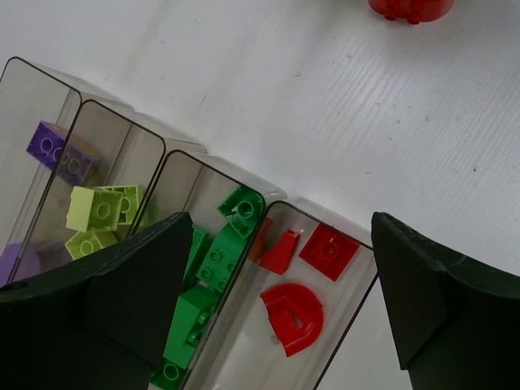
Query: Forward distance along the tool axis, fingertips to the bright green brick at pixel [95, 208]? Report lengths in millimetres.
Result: Approx. 67 millimetres
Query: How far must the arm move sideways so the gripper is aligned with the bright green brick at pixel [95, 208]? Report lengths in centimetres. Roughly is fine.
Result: 14 centimetres left
